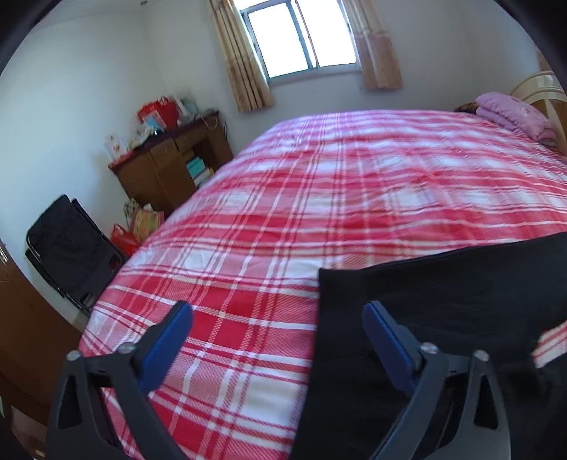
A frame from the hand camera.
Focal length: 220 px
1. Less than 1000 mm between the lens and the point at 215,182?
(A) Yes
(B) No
(A) Yes
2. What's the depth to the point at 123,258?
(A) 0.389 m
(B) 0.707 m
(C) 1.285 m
(C) 1.285 m
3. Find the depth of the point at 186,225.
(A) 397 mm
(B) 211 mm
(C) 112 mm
(A) 397 mm
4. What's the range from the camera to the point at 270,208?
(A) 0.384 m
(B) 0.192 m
(A) 0.384 m
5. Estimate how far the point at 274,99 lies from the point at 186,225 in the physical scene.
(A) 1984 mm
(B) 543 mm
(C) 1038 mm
(A) 1984 mm
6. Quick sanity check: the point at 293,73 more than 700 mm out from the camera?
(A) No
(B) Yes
(B) Yes
